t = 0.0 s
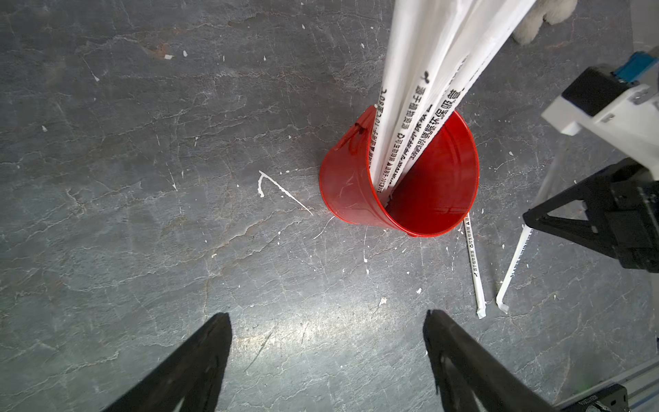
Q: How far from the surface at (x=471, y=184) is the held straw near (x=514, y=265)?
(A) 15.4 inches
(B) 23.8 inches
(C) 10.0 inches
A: (C) 10.0 inches
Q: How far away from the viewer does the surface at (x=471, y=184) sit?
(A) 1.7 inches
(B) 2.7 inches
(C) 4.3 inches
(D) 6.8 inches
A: (D) 6.8 inches
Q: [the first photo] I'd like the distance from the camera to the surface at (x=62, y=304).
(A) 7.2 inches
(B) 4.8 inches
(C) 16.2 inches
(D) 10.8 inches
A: (A) 7.2 inches
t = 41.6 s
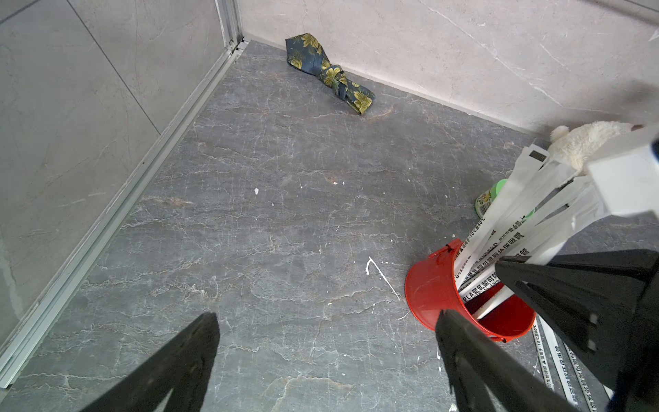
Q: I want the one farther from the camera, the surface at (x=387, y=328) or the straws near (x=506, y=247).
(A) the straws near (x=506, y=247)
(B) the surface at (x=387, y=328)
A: (B) the surface at (x=387, y=328)
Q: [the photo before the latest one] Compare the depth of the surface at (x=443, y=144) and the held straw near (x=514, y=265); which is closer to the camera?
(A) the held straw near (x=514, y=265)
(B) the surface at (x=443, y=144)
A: (B) the surface at (x=443, y=144)
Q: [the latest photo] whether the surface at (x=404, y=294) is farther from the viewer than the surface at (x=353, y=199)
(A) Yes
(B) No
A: (B) No
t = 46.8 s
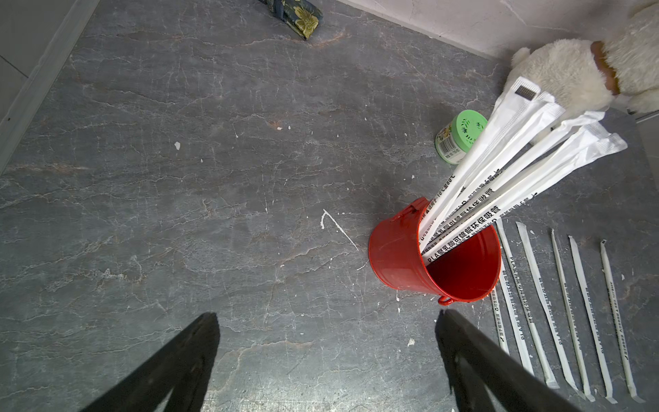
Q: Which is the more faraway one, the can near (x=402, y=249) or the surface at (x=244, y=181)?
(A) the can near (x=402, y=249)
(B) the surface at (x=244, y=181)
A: (B) the surface at (x=244, y=181)
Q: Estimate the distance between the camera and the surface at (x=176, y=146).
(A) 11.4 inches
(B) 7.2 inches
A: (A) 11.4 inches
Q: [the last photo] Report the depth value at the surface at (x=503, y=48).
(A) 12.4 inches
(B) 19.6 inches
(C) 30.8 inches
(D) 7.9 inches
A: (B) 19.6 inches
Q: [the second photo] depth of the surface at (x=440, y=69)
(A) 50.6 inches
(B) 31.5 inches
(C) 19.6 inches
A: (C) 19.6 inches
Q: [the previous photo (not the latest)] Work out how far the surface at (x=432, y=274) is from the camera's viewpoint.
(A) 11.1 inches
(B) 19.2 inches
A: (A) 11.1 inches
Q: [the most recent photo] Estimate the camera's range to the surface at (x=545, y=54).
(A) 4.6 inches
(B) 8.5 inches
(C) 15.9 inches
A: (C) 15.9 inches
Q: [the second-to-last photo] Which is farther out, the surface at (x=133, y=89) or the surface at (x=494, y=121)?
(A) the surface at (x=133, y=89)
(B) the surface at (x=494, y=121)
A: (B) the surface at (x=494, y=121)
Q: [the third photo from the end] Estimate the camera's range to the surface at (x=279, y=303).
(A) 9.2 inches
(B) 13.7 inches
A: (A) 9.2 inches
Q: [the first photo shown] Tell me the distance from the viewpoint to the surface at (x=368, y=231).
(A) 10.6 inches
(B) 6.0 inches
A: (A) 10.6 inches
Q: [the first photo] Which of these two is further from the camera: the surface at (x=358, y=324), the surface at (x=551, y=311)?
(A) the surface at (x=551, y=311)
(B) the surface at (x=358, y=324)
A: (A) the surface at (x=551, y=311)
